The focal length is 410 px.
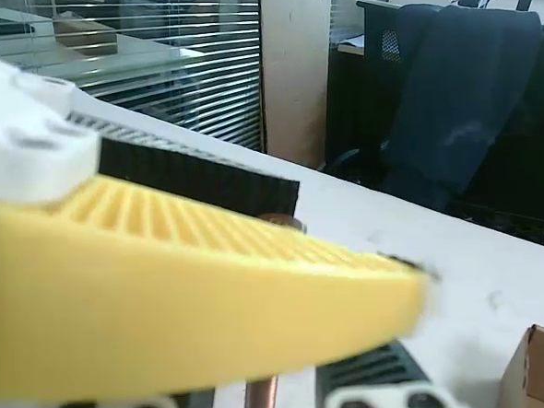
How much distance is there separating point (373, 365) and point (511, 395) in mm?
185

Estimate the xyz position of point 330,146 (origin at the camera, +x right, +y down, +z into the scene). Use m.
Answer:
(0.227, -0.222, 1.607)

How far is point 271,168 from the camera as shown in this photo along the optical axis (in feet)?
1.723

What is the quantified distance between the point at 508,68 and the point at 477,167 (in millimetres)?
108

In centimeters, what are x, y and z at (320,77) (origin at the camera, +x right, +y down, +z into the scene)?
(16.2, -42.1, 138.9)

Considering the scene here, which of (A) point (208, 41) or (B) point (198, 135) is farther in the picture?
(A) point (208, 41)

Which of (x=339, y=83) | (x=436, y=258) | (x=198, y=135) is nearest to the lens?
(x=436, y=258)

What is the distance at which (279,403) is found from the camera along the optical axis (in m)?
0.237

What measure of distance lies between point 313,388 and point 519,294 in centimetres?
20.6

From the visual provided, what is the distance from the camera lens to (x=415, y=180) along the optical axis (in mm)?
492

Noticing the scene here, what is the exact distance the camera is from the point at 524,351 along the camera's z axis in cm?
22.6

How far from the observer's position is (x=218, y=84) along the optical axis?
3.401 ft

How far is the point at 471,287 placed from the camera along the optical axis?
34.3 cm

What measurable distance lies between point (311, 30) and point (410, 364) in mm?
1296

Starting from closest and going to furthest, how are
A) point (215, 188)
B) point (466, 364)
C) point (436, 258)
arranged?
1. point (215, 188)
2. point (466, 364)
3. point (436, 258)

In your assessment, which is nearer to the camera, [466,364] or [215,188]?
[215,188]

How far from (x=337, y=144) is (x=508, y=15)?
1.230 meters

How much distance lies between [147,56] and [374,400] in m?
0.929

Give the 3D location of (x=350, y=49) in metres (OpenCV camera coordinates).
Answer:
(0.292, -0.574, 1.544)

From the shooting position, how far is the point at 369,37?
1.863 ft

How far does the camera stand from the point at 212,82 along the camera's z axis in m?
1.027

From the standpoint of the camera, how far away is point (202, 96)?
101.3 cm

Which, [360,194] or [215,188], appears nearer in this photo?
[215,188]
